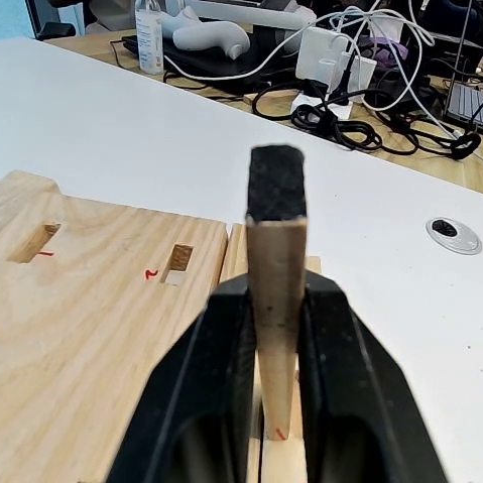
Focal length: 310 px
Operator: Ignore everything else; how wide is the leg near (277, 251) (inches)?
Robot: 0.5 inches
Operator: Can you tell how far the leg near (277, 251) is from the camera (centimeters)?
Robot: 6.9 centimeters
